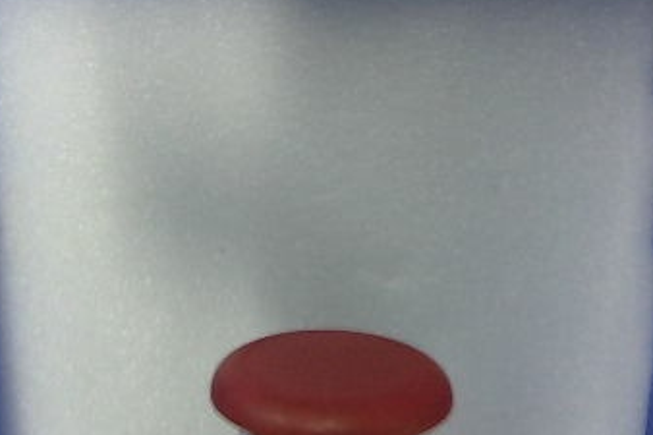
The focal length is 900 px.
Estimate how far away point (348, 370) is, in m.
0.140
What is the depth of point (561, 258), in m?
0.228
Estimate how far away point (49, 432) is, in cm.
23.5
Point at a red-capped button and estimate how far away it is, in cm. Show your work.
Pixel: (325, 399)
Endpoints: (213, 399), (451, 399)
Apparent size = 451 - 213 = 238 px
True size ≈ 3.7 cm
Depth = focal length * true size / apparent size = 900 * 3.7 / 238 = 14.0 cm
